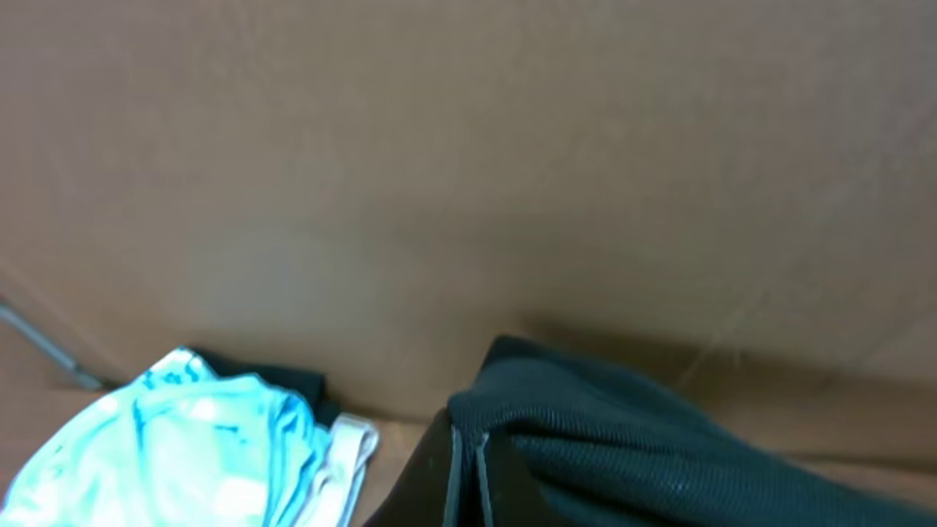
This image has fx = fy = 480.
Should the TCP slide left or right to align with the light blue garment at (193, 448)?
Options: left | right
left
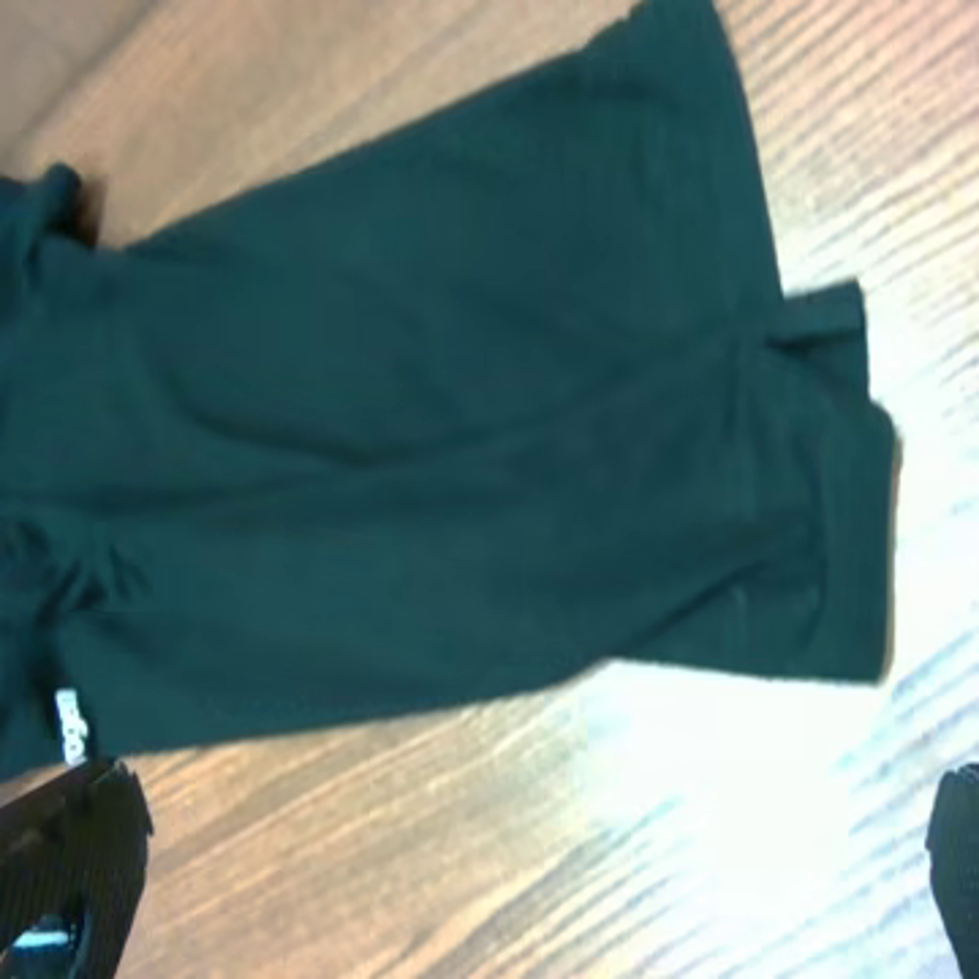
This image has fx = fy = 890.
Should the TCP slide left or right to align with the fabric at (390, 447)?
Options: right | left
left
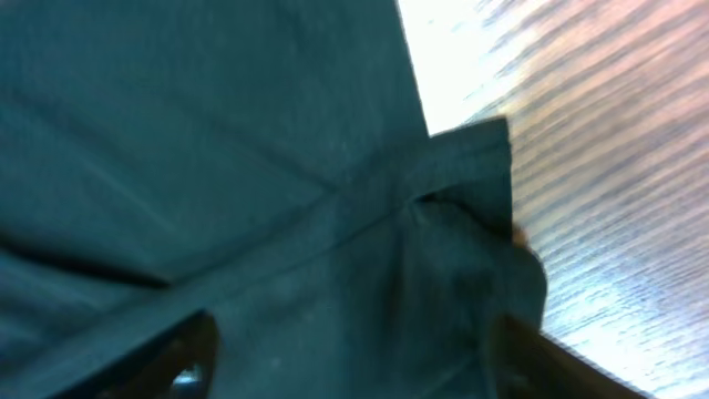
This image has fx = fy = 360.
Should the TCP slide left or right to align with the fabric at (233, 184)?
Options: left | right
left
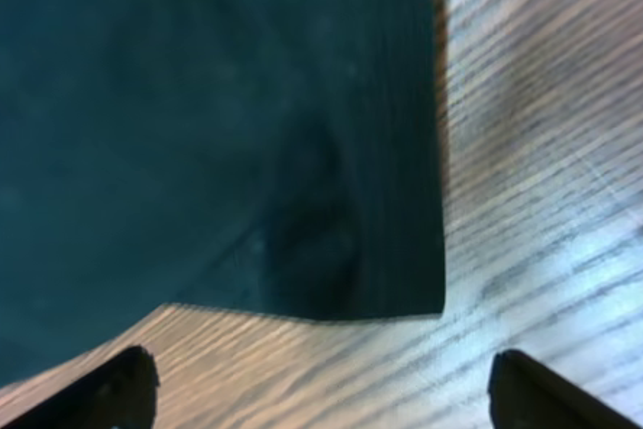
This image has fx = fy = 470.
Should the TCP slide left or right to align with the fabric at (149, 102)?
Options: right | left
left
